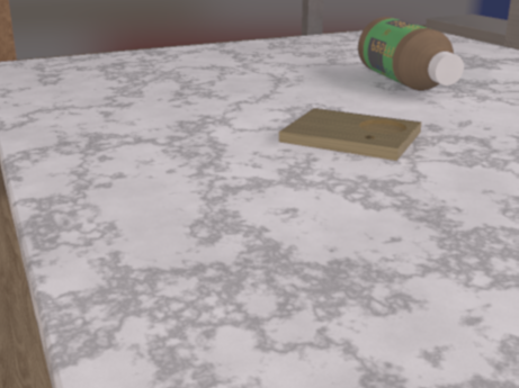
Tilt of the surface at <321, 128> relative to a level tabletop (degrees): 0
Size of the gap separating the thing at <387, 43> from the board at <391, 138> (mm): 99
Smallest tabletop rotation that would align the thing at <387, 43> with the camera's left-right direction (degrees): 73
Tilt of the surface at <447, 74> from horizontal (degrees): 90
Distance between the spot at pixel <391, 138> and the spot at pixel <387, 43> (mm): 211
